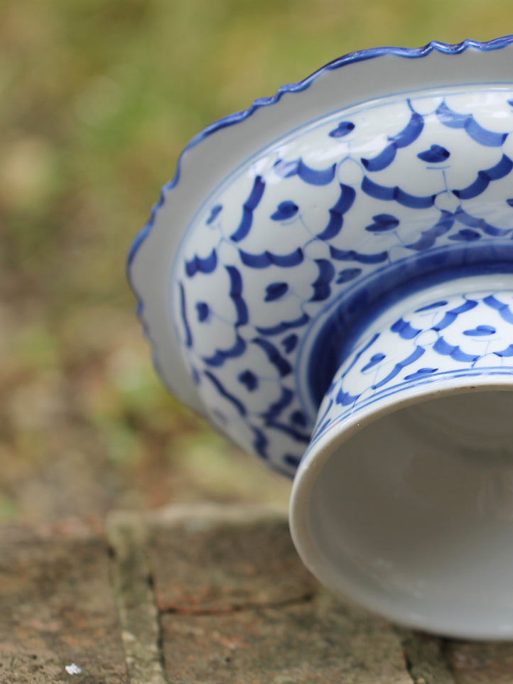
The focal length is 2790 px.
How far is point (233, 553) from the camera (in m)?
0.856
